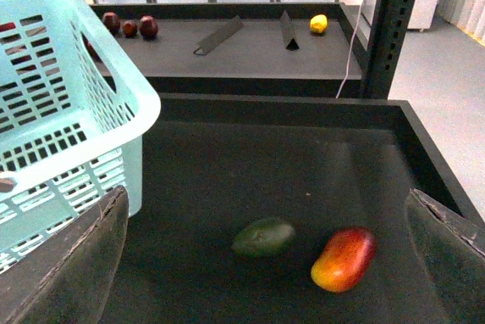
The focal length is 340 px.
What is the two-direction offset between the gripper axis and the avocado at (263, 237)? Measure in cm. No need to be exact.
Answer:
The gripper should go 3 cm right and 33 cm down.
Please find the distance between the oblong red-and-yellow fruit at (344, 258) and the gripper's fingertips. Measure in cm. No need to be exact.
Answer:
Distance is 42 cm.
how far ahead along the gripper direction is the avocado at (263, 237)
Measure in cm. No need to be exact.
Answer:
Estimated 28 cm.
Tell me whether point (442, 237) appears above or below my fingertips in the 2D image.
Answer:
In the 2D image, point (442, 237) is below the fingertips.
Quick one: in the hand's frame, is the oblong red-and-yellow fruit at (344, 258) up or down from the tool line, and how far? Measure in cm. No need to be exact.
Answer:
It's 32 cm down.
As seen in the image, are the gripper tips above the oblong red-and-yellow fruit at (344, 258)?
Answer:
Yes.
